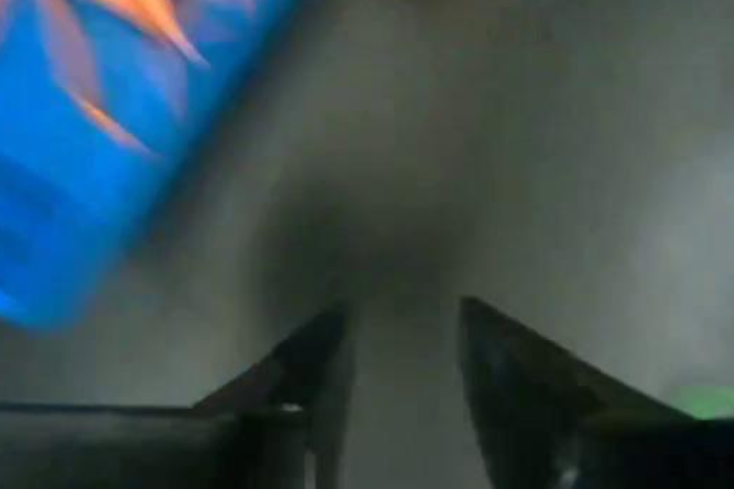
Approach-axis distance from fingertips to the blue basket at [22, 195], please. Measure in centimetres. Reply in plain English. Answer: The forward offset of the blue basket at [22, 195] from the gripper's fingertips along the tool axis is 3.7 cm.
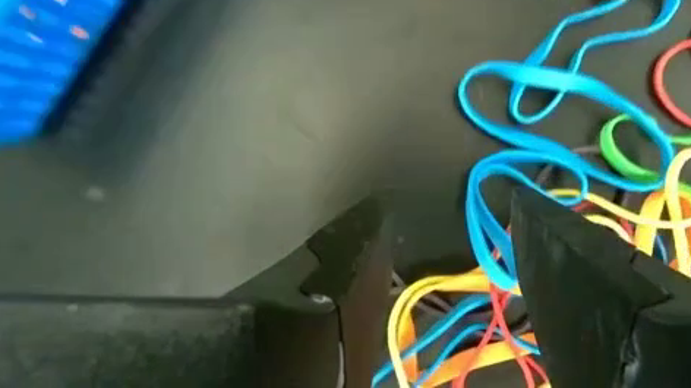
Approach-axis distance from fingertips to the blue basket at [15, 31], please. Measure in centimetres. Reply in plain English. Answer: The forward offset of the blue basket at [15, 31] from the gripper's fingertips along the tool axis is 2.6 cm.
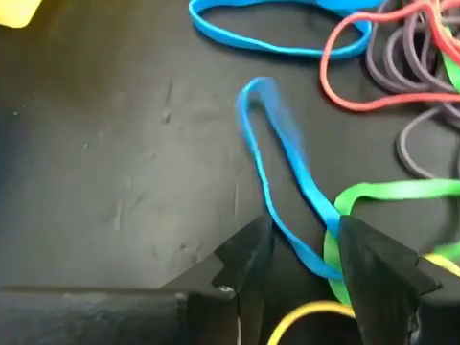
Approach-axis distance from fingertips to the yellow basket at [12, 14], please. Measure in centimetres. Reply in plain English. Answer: The forward offset of the yellow basket at [12, 14] from the gripper's fingertips along the tool axis is 3.0 cm.
